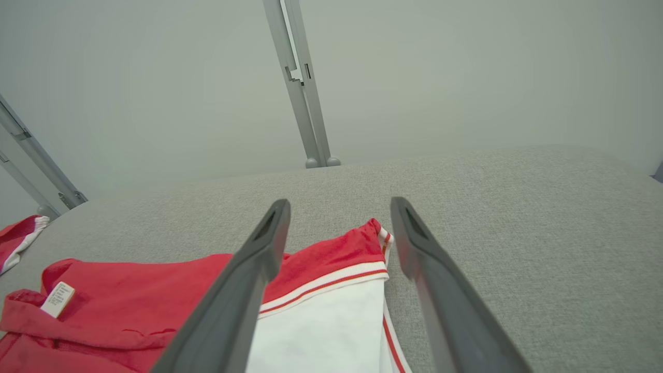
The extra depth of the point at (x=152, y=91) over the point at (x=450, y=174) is 13.9 inches.
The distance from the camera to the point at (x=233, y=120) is 29.2 inches.
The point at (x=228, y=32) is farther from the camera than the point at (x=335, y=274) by 15.1 inches.
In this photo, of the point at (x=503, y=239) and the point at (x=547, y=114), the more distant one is the point at (x=547, y=114).
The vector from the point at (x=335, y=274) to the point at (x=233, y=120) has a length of 25.5 inches.
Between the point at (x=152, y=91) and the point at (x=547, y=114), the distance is 41.1 inches.
